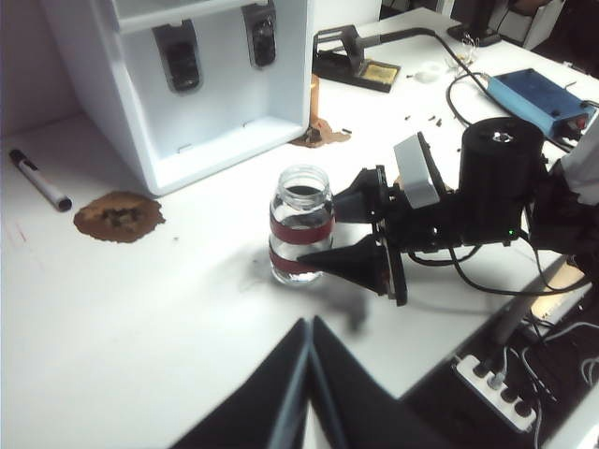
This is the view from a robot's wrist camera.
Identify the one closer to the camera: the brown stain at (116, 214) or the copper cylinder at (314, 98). The brown stain.
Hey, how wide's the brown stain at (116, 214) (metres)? 0.108 metres.
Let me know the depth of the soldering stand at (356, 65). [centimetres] 76.0 centimetres.
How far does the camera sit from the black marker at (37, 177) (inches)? 21.7 inches.
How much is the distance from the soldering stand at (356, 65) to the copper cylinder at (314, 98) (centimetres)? 16.3 centimetres.
